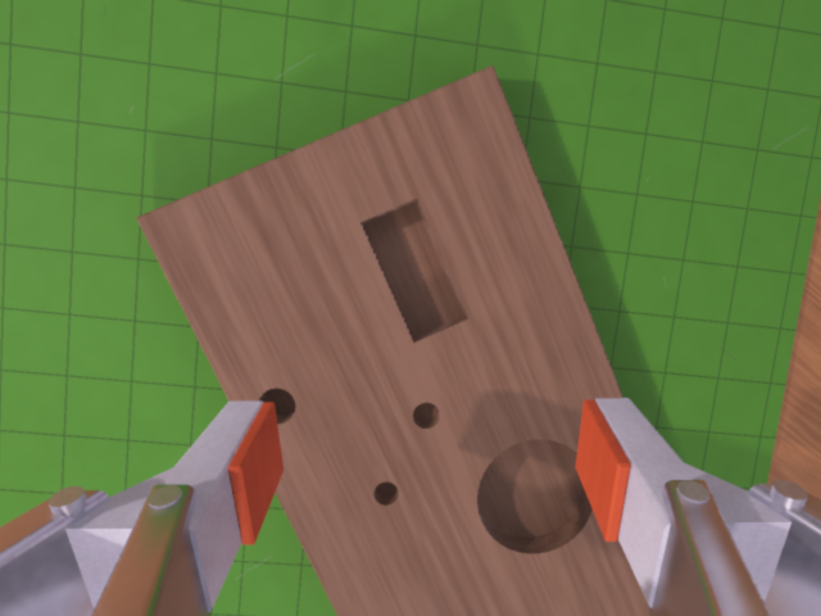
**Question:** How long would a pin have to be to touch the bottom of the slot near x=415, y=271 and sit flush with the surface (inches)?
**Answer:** 0.3 inches

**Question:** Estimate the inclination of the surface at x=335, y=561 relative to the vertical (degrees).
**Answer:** 90°

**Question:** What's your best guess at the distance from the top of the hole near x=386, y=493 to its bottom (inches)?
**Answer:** 0.2 inches

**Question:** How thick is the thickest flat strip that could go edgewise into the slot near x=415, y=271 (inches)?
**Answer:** 0.7 inches

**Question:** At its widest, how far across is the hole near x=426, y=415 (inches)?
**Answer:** 0.3 inches

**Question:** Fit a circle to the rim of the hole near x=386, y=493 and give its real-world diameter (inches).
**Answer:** 0.3 inches

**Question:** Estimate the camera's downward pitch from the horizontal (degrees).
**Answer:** 84°

